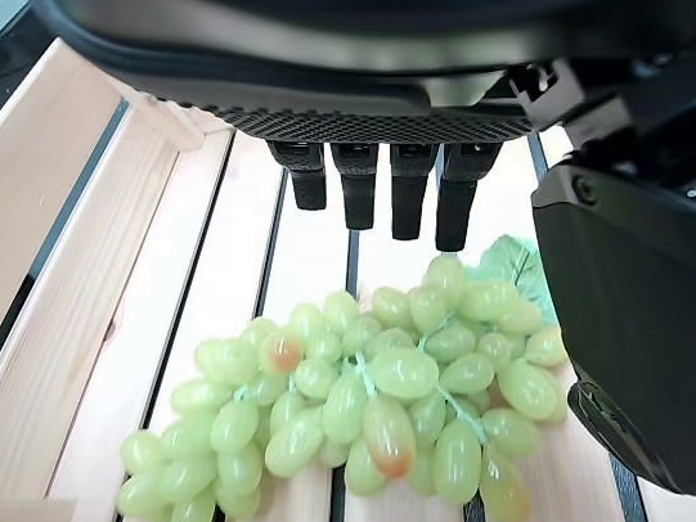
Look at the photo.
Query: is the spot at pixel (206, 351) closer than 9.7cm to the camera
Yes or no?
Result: no
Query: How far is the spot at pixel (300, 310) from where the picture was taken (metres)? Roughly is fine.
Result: ~0.21m
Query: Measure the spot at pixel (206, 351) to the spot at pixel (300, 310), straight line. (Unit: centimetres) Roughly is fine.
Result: ~5cm
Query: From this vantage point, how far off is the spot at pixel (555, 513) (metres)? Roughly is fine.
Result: ~0.16m
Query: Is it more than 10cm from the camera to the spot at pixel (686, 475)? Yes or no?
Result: no
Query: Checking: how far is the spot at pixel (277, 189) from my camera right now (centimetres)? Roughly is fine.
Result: ~30cm
